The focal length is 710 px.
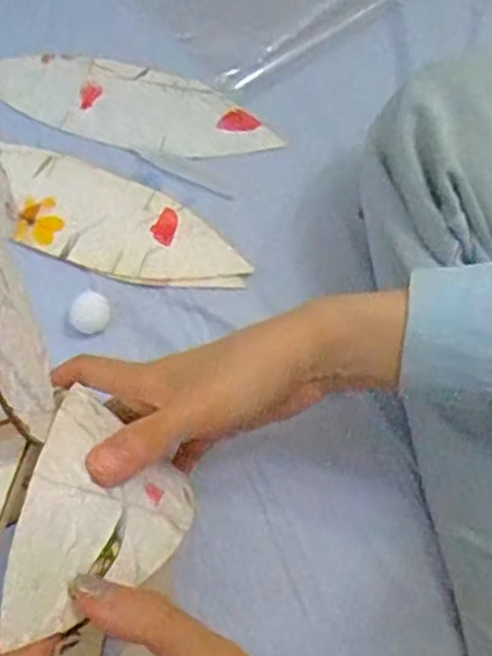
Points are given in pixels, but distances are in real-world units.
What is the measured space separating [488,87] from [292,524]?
0.299 metres

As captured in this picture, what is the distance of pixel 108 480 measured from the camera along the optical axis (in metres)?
0.287

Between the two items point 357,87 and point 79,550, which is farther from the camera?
point 357,87

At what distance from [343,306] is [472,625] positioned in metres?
0.212

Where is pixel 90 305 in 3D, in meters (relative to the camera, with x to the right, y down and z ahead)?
(-0.110, -0.016, 0.494)

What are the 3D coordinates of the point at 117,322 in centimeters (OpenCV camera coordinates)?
(-9.4, -0.4, 51.2)

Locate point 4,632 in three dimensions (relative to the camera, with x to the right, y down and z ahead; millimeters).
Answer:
(-76, 96, 217)

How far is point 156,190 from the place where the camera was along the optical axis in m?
0.556

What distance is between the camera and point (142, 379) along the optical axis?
1.204 ft

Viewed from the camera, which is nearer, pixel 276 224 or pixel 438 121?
pixel 438 121

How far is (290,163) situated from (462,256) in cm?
20.5

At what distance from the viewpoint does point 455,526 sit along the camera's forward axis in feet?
1.430

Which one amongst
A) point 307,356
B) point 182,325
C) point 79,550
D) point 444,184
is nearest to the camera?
point 79,550

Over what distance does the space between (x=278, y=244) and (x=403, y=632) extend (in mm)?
277

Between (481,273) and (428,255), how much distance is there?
0.058 metres

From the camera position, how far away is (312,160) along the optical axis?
1.891 feet

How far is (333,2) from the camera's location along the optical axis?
2.035ft

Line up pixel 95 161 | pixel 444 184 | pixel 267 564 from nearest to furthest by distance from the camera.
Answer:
pixel 444 184 < pixel 267 564 < pixel 95 161

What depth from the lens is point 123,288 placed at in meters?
0.520

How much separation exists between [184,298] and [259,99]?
0.194 metres

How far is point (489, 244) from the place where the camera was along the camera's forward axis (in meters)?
0.409

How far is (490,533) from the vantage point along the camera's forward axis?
419 mm
